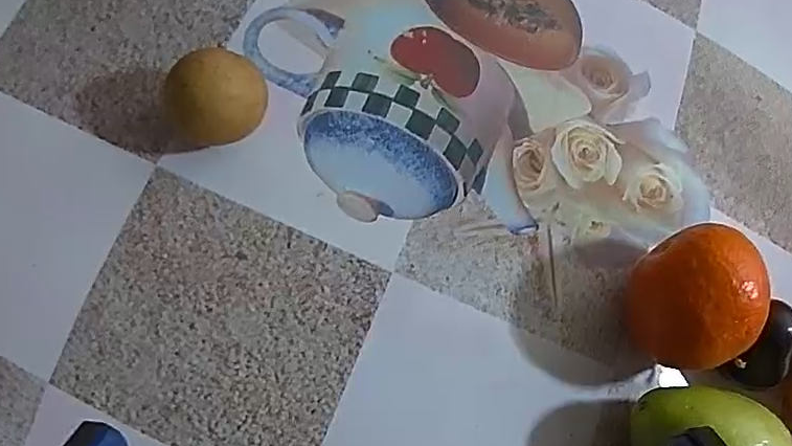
Looking at the small yellow fruit at (x=213, y=89), how wide is it?
=> 25 mm
